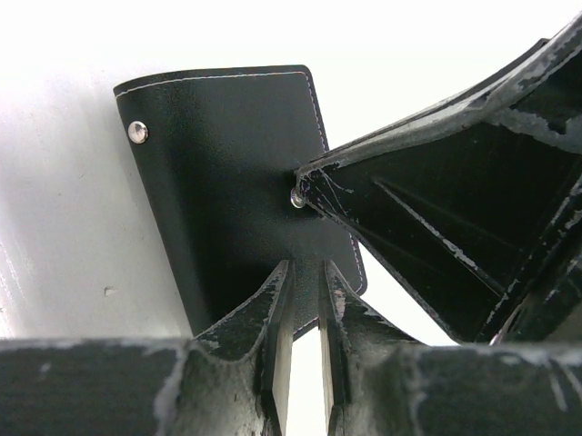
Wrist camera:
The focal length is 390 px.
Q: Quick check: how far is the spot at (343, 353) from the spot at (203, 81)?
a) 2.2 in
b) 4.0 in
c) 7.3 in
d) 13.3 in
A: b) 4.0 in
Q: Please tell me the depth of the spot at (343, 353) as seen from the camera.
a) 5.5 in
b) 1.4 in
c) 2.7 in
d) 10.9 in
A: c) 2.7 in
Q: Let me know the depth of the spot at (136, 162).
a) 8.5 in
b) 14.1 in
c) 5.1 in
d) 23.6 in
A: c) 5.1 in
